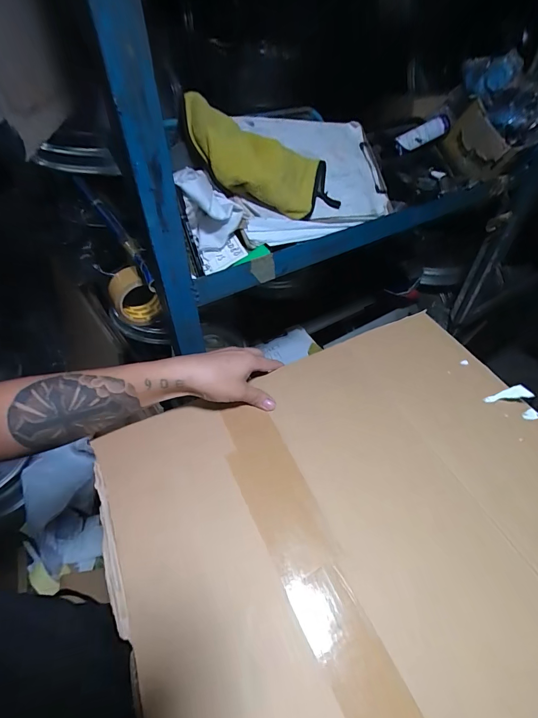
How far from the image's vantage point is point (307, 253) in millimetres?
617

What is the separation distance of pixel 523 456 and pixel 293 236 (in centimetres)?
46.5

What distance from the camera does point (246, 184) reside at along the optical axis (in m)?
0.548

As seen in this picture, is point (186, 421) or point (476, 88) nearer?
point (186, 421)

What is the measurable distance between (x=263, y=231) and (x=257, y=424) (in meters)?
0.331

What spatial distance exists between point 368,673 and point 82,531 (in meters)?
1.467

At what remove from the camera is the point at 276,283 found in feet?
4.665

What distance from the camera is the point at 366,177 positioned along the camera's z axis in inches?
27.16

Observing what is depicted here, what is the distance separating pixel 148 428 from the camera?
45.4cm

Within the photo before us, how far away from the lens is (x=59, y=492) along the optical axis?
142.8 cm

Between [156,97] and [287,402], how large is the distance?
44.3cm

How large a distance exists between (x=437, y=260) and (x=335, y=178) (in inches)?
37.90

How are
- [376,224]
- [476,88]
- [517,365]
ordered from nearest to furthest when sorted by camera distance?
[376,224]
[476,88]
[517,365]

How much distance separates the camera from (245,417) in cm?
46.1

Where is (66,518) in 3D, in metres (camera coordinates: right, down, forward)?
(-0.822, 0.649, 1.404)

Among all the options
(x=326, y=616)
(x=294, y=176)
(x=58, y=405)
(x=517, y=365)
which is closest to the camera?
(x=326, y=616)

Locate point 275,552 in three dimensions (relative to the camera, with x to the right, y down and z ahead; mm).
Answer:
(7, 213, 380)

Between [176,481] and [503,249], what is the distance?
1204 mm

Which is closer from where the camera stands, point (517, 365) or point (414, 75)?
point (414, 75)

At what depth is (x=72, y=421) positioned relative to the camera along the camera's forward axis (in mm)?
386

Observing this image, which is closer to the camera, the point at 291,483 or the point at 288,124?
the point at 291,483

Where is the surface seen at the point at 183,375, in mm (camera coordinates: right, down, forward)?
(-101, 20, 405)

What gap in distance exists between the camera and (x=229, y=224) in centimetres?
56.4
